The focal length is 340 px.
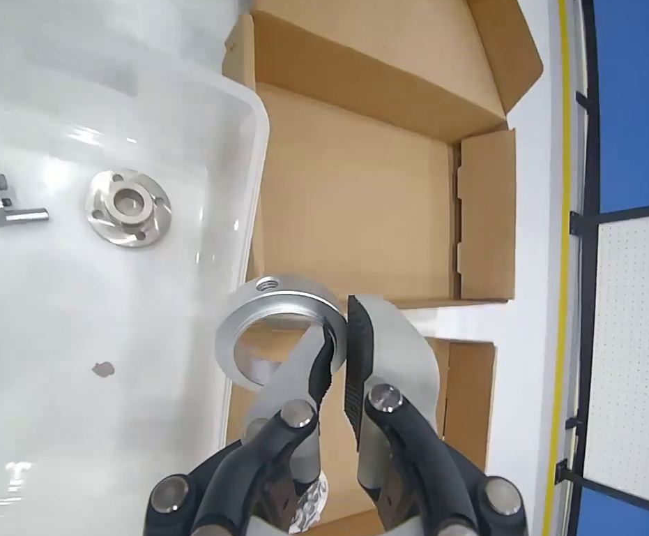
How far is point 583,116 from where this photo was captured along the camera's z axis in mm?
1902

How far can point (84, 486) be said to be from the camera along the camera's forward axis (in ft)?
0.767

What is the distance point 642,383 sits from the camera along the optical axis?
1444 millimetres

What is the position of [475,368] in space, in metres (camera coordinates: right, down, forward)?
(0.173, 0.118, 0.370)

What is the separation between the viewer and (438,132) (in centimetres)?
41.2

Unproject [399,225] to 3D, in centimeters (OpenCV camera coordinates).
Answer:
(8.3, -4.5, 38.5)

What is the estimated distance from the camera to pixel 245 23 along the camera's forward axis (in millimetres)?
254

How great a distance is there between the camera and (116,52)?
0.190m

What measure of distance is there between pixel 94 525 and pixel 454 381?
367 millimetres

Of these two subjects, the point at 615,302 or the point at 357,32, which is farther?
the point at 615,302

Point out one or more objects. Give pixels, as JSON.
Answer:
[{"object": "silver ring", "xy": [278, 335]}]

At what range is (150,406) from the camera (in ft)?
0.858

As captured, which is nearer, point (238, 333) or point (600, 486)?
point (238, 333)

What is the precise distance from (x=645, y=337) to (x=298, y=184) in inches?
79.07

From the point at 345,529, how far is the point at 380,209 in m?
0.329

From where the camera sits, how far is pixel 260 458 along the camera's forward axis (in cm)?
7.0

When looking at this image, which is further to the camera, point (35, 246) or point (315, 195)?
point (315, 195)

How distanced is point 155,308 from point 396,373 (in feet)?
0.765
